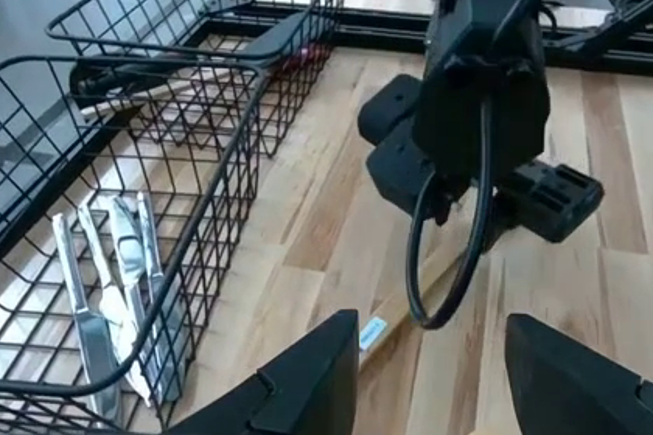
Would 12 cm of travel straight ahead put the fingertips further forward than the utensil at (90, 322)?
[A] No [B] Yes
A
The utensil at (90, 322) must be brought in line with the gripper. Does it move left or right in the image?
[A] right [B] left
A
